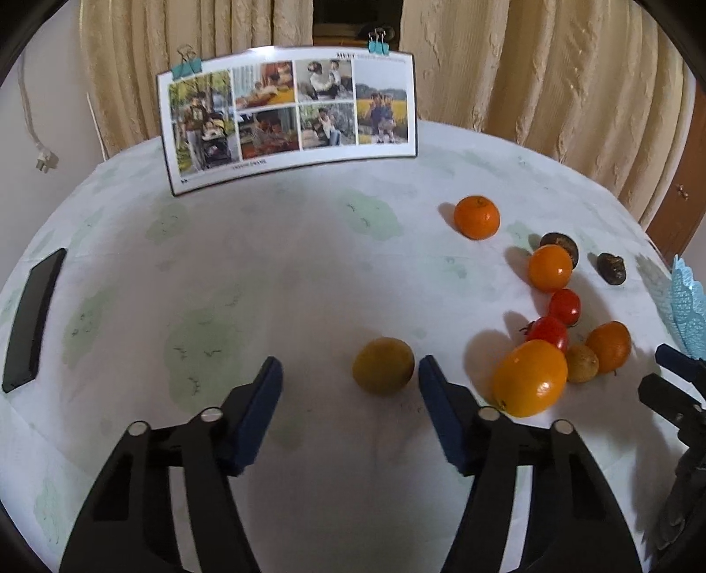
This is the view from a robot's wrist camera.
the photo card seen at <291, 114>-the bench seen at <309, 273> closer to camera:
the bench
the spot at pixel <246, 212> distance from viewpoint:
21 cm
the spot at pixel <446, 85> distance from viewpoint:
47 cm
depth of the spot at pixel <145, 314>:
14 cm
